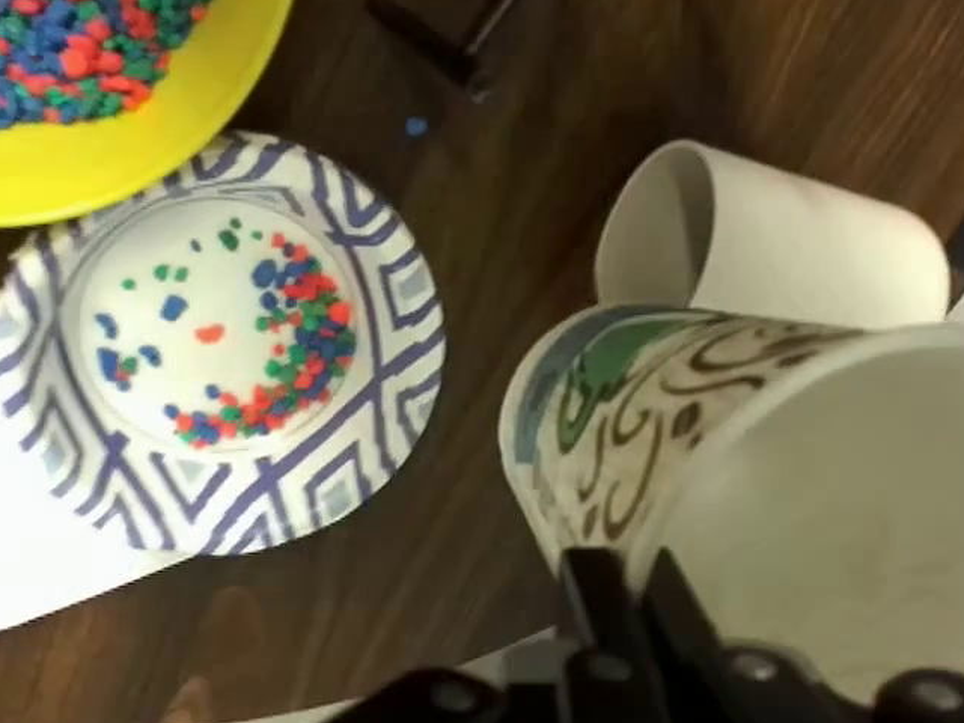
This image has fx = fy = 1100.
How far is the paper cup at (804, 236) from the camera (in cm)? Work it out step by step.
True span: about 11.6 cm
Opposite edges: (609, 219), (942, 249)
Span in pixels = sqrt((942 - 609)^2 + (249 - 219)^2) = 334 px
Distance = focal length * true span / span in pixels = 1100 * 11.6 / 334 = 38.2 cm
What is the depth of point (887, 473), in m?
0.205
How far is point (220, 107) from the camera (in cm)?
30.4
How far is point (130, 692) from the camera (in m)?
0.485
